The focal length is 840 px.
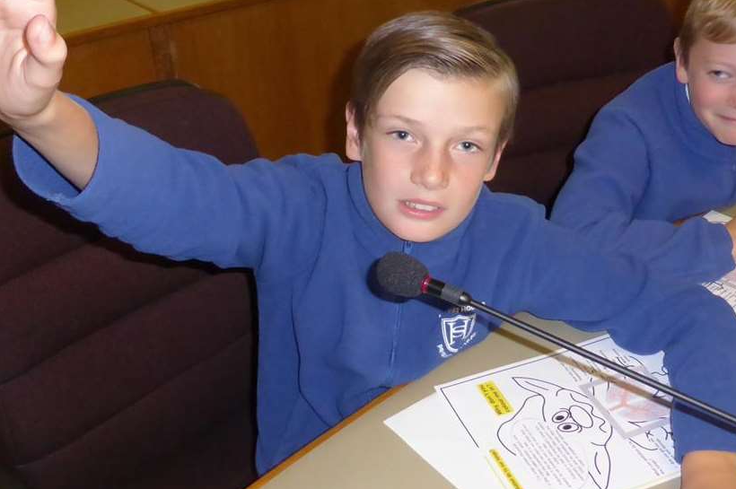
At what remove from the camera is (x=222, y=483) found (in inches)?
48.3

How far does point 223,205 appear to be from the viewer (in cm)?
91

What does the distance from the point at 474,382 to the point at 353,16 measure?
1.75m

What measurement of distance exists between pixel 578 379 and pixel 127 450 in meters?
0.60

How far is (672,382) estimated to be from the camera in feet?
3.09

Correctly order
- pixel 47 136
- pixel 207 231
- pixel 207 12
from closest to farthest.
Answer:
pixel 47 136
pixel 207 231
pixel 207 12

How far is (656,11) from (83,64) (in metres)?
1.32

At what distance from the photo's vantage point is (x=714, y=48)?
135 cm

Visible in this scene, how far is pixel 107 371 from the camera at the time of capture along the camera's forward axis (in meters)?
1.07

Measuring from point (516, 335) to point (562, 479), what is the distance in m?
0.25

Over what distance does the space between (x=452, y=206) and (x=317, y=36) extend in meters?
1.58

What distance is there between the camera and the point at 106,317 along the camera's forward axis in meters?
1.06

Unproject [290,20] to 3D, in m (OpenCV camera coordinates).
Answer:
(-0.21, -0.63, 2.39)

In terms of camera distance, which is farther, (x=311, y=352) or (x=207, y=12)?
(x=207, y=12)

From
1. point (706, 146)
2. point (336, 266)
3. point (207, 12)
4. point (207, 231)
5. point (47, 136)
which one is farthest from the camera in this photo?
point (207, 12)

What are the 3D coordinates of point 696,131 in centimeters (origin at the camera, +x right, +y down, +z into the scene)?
(57, -20, 142)

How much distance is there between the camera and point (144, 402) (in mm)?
1125

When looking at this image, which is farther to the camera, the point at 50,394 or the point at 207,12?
the point at 207,12

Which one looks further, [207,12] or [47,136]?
[207,12]

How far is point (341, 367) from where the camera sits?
1.08 metres

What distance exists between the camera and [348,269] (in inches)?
41.3

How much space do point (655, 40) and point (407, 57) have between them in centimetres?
79

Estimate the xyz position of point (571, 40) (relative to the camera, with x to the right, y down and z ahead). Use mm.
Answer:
(367, -366, 1502)
